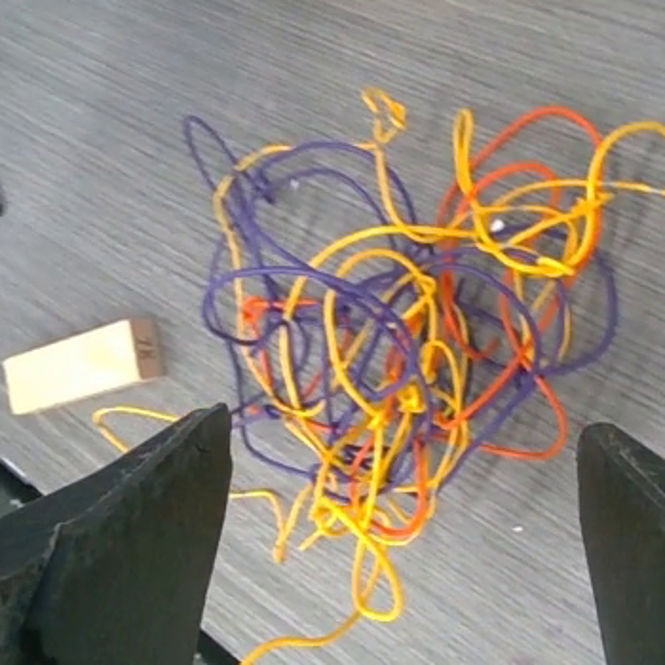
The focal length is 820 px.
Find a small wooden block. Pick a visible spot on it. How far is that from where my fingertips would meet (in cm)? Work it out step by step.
Where the fingertips would meet: at (400, 434), depth ~ 14.9 cm
Small wooden block: at (67, 371), depth ~ 33.5 cm
Ahead = object depth - fingertip depth = 33.5 - 14.9 = 18.6 cm
Right of the fingertips ~ -14.0 cm
Down from the fingertips ~ -0.4 cm
Distance = sqrt(ahead**2 + right**2 + down**2) = sqrt(18.6**2 + (-14.0)**2 + (-0.4)**2) = 23.3 cm
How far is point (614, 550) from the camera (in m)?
0.12
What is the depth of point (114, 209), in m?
0.34
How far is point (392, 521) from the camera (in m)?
0.28
